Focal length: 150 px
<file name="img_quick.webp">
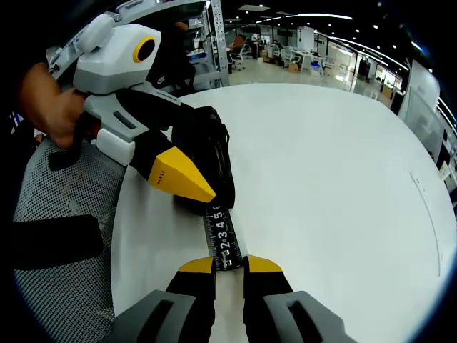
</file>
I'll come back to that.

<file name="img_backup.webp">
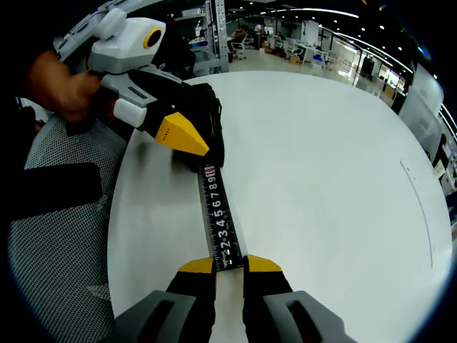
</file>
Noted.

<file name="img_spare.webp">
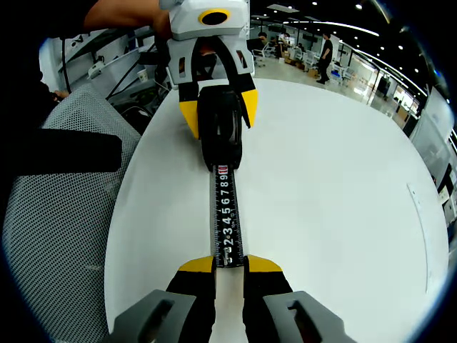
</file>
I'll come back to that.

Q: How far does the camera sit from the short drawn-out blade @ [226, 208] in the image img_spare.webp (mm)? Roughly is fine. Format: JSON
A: {"value_mm": 142}
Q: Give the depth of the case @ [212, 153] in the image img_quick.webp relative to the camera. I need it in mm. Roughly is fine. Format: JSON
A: {"value_mm": 141}
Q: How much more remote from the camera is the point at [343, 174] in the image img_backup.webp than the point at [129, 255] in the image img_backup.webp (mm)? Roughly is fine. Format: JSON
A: {"value_mm": 38}
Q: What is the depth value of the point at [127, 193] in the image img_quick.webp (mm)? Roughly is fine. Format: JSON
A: {"value_mm": 177}
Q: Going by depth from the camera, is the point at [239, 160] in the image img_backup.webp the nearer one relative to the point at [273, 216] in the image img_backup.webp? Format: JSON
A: {"value": false}
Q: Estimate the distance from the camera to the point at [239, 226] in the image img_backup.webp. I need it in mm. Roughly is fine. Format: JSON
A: {"value_mm": 139}
